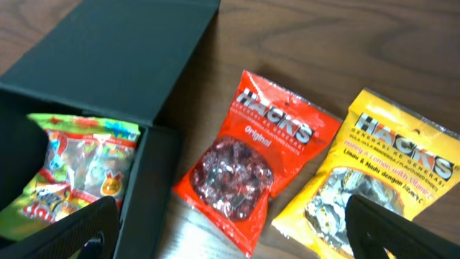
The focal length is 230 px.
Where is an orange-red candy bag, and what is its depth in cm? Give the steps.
Location: (278, 129)
Edge pixels: (215, 225), (295, 93)
Span in the image = √((295 - 215)² + (225 - 93)²) = 154 px
Physical span ≈ 16.1 cm
Distance from the camera = focal length · physical span / span in the image = 230 · 16.1 / 154 = 24.0 cm
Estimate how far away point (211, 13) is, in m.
0.287
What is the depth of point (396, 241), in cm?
6.4
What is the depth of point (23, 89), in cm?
24.9
